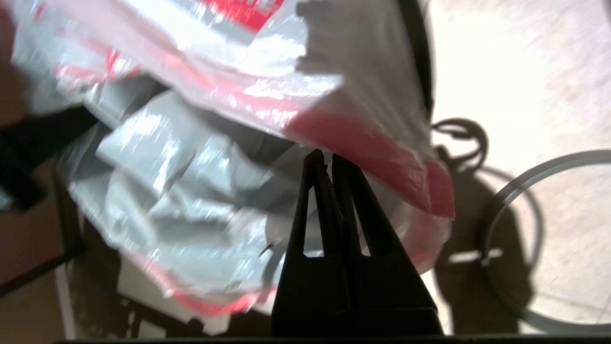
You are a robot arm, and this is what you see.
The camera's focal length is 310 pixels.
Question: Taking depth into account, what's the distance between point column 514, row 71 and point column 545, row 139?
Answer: 9.1cm

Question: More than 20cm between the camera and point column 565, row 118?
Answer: Yep

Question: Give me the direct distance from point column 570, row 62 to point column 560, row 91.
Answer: 3.2cm

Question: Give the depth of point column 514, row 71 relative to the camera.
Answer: 36.2cm

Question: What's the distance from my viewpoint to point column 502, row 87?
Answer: 37.0cm

